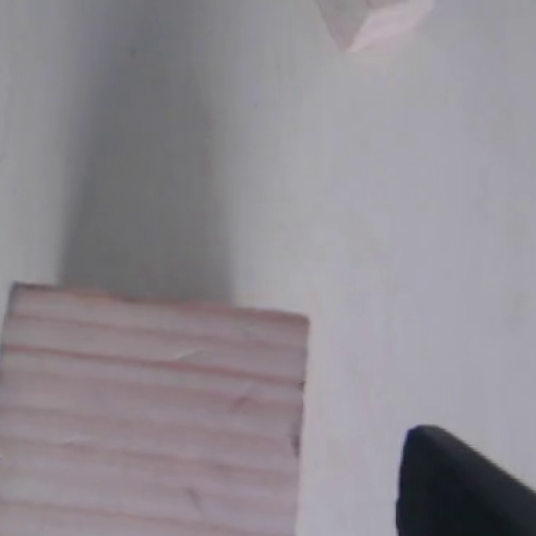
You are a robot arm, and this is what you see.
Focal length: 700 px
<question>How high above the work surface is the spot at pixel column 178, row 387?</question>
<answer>193 millimetres</answer>
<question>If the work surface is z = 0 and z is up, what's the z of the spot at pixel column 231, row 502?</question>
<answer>193 millimetres</answer>
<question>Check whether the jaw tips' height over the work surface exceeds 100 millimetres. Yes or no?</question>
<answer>yes</answer>
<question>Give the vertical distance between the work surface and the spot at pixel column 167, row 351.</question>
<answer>193 millimetres</answer>
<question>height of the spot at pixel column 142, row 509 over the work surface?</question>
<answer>193 millimetres</answer>
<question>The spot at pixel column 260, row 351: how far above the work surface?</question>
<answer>193 millimetres</answer>
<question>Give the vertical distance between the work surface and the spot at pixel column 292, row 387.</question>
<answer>193 millimetres</answer>
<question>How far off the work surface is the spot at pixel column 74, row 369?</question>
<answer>193 millimetres</answer>
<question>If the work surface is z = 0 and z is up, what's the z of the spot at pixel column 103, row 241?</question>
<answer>0 millimetres</answer>
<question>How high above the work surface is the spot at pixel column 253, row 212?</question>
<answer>0 millimetres</answer>
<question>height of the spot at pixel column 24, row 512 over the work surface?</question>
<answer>194 millimetres</answer>
